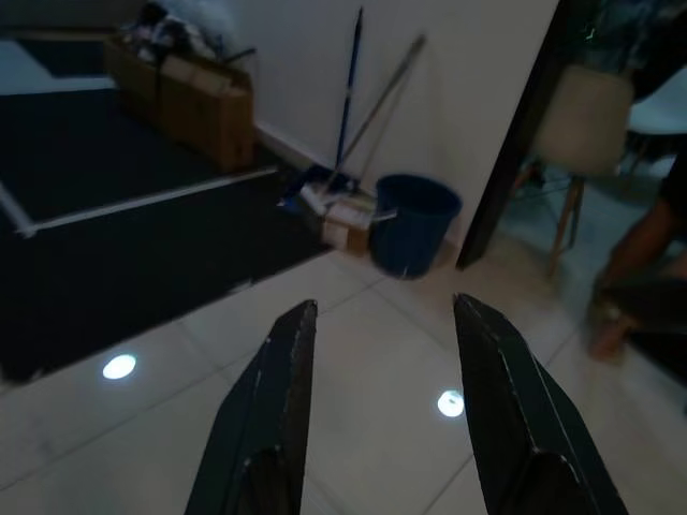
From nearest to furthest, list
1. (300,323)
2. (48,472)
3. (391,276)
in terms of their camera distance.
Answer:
(300,323) < (48,472) < (391,276)

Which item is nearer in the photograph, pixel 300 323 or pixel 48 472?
pixel 300 323

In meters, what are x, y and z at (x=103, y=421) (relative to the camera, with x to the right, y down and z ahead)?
(-0.498, 0.334, 0.887)

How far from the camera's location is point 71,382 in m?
0.94

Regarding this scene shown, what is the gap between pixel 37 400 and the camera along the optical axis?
89.9 centimetres

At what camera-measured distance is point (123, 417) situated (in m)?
0.90

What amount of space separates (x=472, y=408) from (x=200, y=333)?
1.08 metres

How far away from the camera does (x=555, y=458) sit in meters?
0.07

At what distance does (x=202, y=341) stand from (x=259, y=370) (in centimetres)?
106.2

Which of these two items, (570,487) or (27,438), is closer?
(570,487)

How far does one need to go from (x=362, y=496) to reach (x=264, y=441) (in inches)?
35.36

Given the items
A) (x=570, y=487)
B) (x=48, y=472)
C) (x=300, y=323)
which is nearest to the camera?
(x=570, y=487)

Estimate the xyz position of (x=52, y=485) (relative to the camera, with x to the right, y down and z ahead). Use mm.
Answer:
(-542, 419, 801)

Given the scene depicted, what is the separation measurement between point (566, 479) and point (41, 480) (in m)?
1.02

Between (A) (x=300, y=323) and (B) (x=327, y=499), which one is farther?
(B) (x=327, y=499)

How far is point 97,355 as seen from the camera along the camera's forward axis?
0.99 meters

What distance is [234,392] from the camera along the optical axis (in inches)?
3.11

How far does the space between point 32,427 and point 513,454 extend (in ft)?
3.50

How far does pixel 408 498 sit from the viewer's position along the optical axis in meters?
0.86

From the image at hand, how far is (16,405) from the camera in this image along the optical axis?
887mm

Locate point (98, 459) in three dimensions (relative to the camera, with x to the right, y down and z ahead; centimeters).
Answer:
(-48.0, 39.0, 83.7)

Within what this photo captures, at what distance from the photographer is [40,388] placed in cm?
91.7

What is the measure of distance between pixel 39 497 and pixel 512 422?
1008 mm
